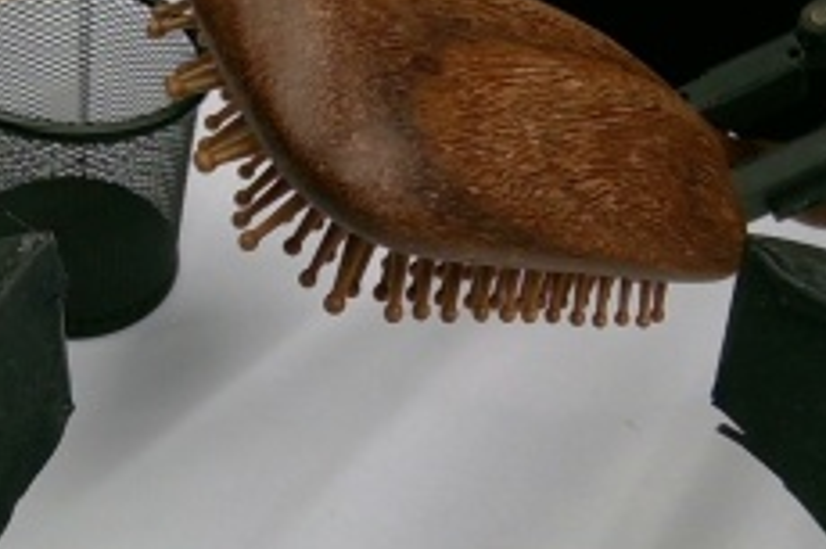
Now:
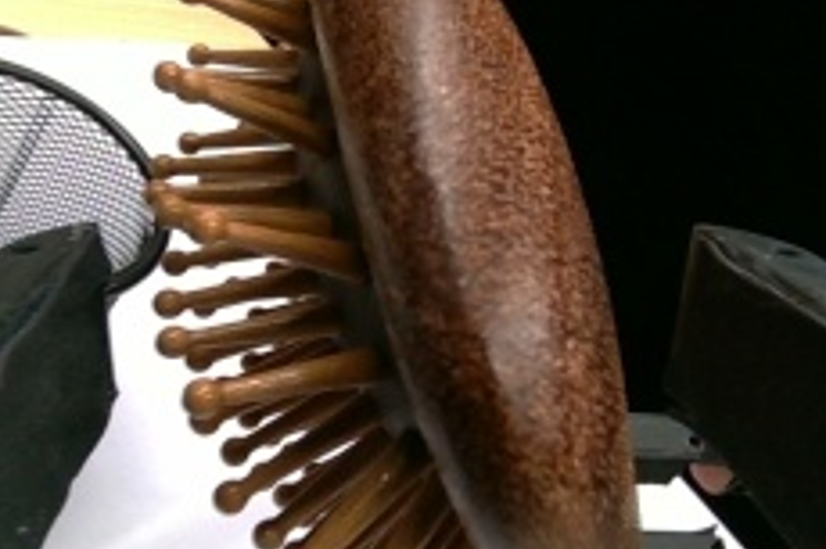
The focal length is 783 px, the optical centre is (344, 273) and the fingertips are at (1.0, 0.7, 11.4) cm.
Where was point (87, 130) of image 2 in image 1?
[128, 7]
